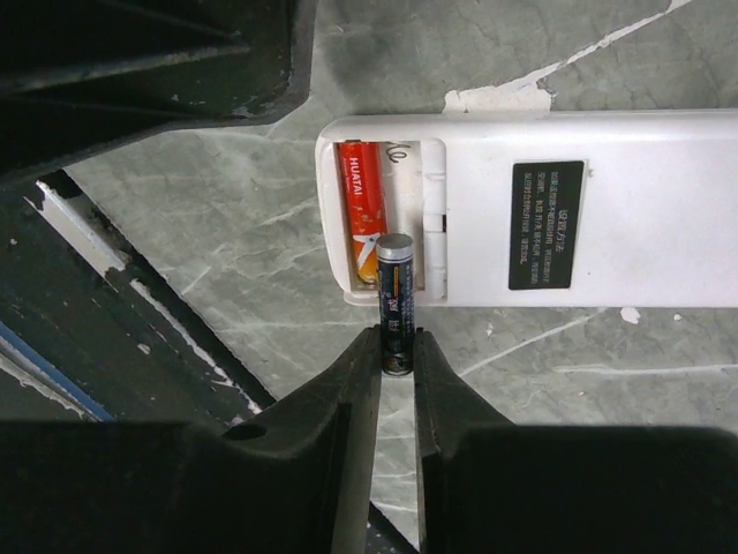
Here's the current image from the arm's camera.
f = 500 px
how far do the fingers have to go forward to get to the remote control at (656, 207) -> 12 mm
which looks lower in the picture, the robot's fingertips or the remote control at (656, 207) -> the robot's fingertips
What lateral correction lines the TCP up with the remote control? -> right: 66 mm
